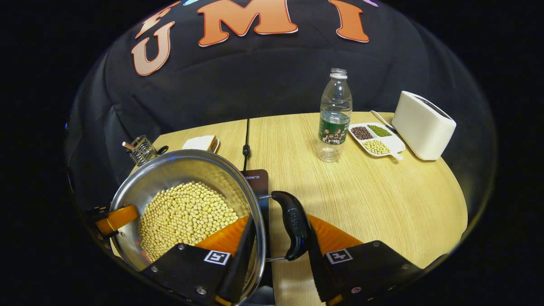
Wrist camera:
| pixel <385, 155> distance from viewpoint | 296 millimeters |
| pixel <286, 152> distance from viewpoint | 354 millimeters |
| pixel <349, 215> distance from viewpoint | 204 millimeters |
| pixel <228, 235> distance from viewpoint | 97 millimeters |
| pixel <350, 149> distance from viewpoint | 336 millimeters |
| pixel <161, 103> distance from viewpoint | 501 millimeters |
